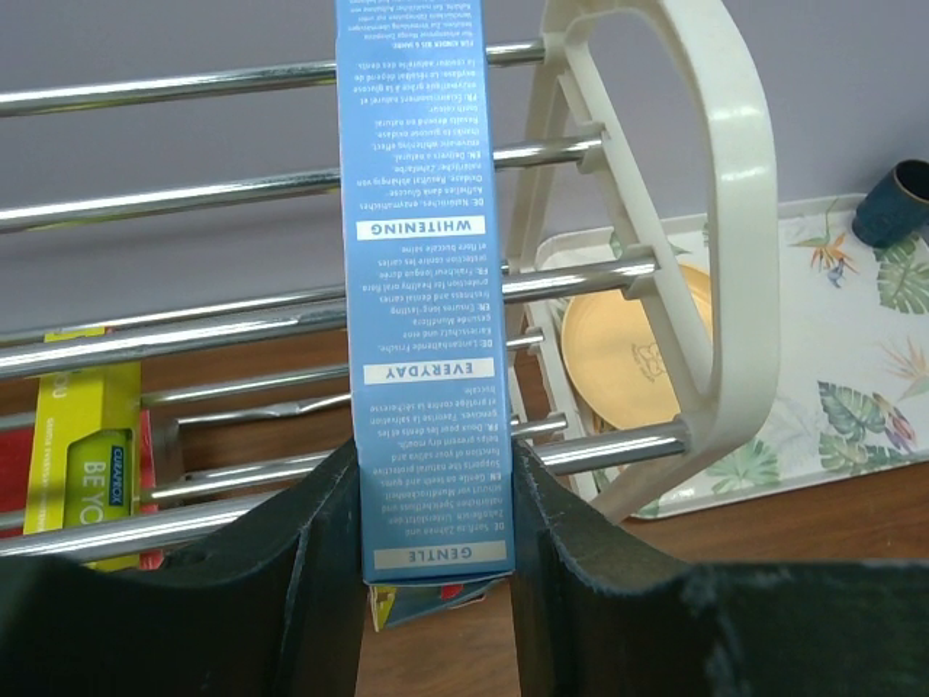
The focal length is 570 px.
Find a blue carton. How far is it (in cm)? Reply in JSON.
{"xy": [427, 340], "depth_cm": 11.8}
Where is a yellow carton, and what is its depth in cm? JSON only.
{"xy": [84, 442], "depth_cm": 28.4}
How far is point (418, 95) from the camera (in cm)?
12.2
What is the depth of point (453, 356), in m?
0.118
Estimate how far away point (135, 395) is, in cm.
32.2
